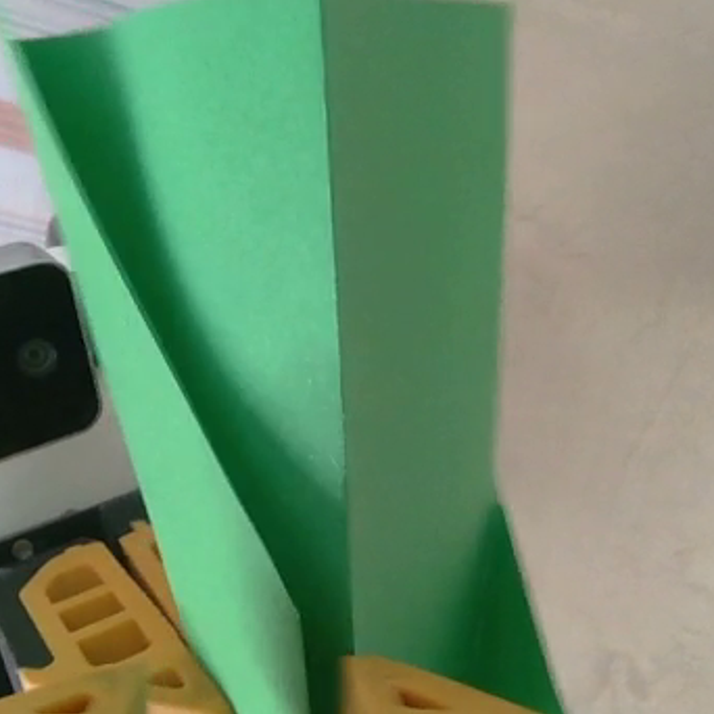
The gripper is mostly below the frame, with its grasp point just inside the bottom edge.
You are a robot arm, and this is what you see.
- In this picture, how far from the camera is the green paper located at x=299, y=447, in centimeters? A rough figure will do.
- Roughly 9 centimetres
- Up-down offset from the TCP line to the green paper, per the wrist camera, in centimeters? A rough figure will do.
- Up: 3 centimetres
